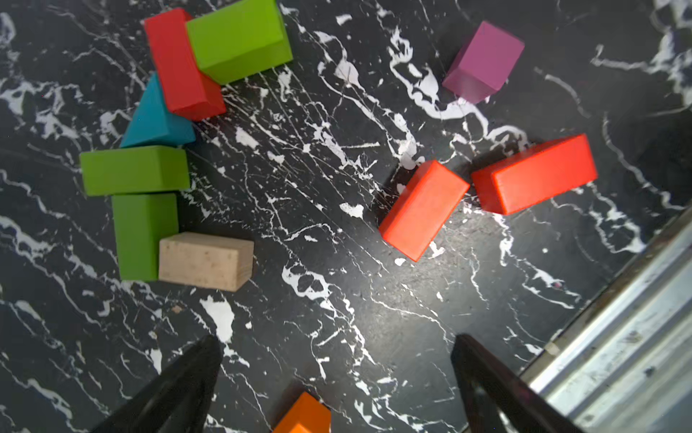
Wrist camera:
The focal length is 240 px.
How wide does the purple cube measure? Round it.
Approximately 3 centimeters.
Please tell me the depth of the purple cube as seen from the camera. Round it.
About 15 centimeters from the camera.
